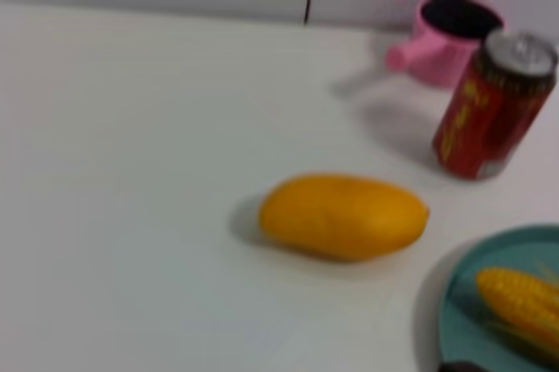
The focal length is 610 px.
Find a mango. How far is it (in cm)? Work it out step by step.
Location: (344, 216)
Opposite edges: (260, 206), (423, 229)
Size in pixels = √((423 − 260)² + (229 − 206)²) = 165 px
True size ≈ 12.1 cm
Distance from the camera = focal length × true size / size in pixels = 610 × 12.1 / 165 = 44.7 cm
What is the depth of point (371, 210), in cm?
43.3
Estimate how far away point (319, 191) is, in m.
0.448
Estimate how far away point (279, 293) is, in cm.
45.0
